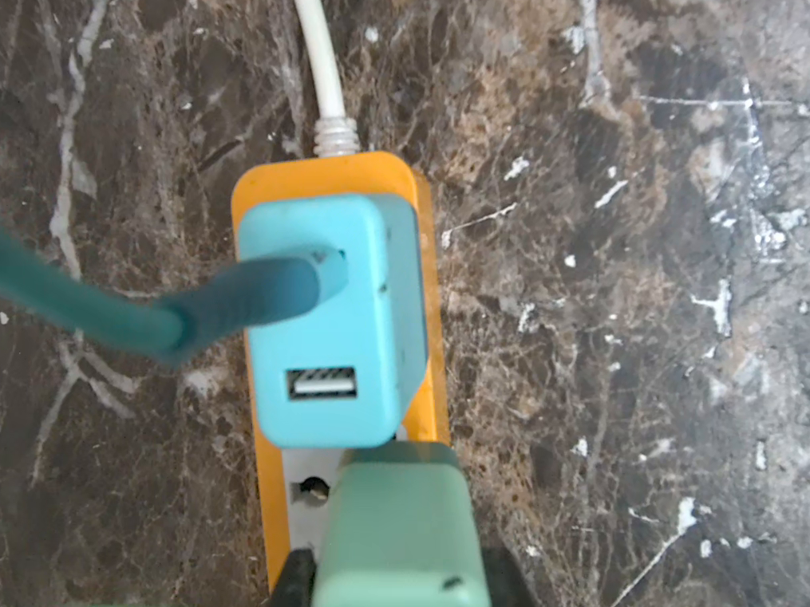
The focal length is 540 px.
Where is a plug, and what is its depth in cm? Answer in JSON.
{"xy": [337, 363], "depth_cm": 8.8}
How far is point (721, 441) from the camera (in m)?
0.15
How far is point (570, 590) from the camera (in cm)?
16.1
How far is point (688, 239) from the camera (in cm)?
14.9
